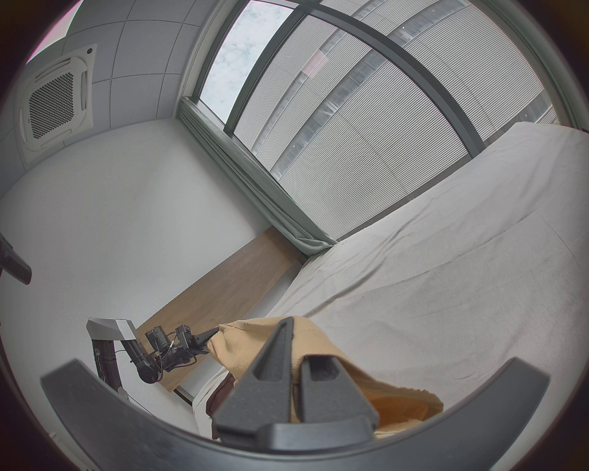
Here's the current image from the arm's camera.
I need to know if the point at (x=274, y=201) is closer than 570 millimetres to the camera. No.
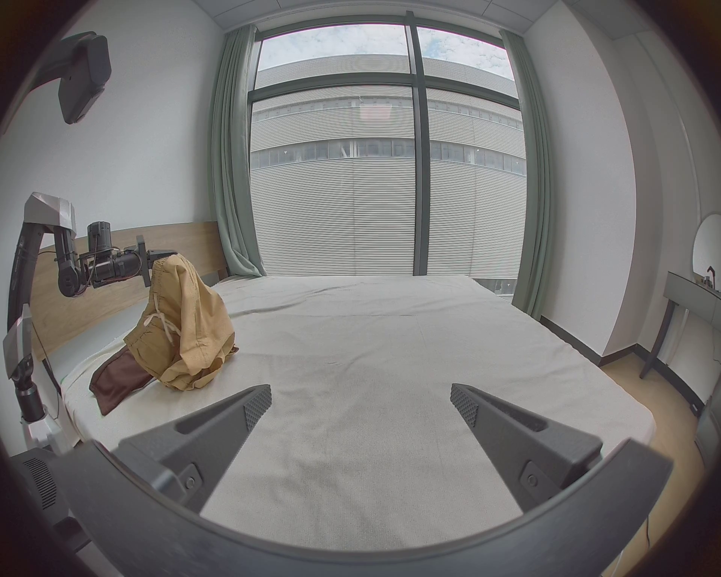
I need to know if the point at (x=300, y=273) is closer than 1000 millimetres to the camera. No.
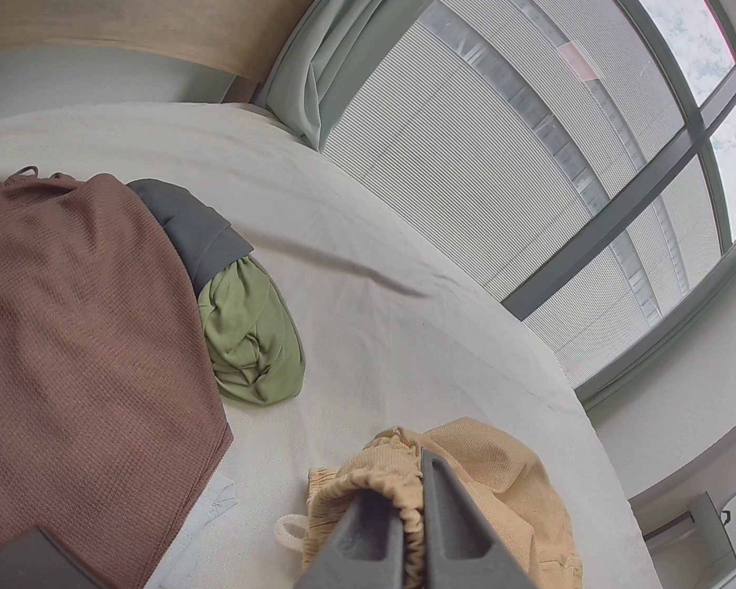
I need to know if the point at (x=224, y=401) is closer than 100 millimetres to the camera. No.
